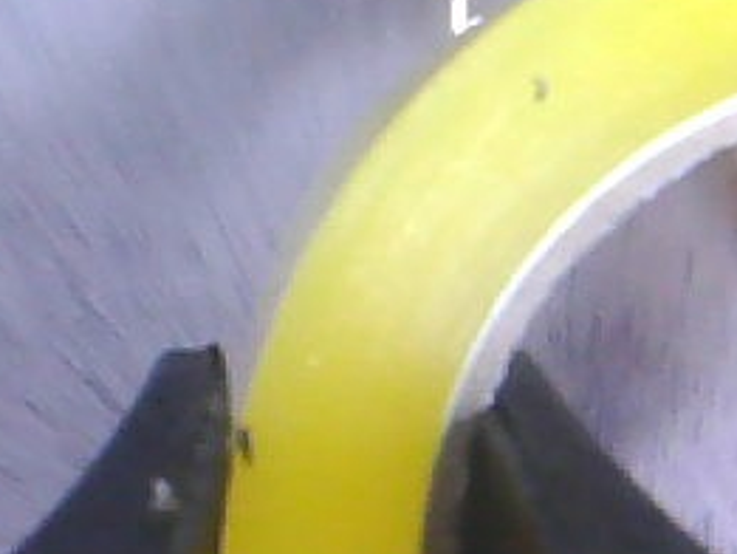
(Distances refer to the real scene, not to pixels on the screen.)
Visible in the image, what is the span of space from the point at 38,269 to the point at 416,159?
164 millimetres

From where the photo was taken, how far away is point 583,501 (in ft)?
0.29

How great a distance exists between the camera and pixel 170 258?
0.27 m

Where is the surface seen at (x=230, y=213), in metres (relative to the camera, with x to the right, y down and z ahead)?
(-0.027, -0.012, 0.268)

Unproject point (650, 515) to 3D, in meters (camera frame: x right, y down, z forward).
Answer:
(0.017, 0.014, 0.088)

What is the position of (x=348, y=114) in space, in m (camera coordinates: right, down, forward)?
(-0.004, -0.032, 0.276)

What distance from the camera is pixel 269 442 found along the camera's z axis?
108mm

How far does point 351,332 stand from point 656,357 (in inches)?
7.21

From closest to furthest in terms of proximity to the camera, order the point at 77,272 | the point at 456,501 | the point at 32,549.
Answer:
the point at 32,549 → the point at 456,501 → the point at 77,272

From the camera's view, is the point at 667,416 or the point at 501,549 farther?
the point at 667,416

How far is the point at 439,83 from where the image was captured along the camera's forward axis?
11.0 centimetres

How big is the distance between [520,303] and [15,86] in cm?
17.7

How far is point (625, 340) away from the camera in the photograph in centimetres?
28.0

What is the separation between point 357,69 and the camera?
278mm

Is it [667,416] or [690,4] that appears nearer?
[690,4]

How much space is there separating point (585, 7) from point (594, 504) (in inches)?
1.62

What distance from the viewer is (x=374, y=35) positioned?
0.918 ft

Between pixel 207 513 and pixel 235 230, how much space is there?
0.589ft

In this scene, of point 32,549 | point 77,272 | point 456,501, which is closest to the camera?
point 32,549

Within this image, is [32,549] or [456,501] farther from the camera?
[456,501]

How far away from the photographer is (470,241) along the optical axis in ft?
0.35

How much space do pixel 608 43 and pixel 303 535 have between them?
45 mm

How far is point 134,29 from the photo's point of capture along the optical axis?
0.27 m
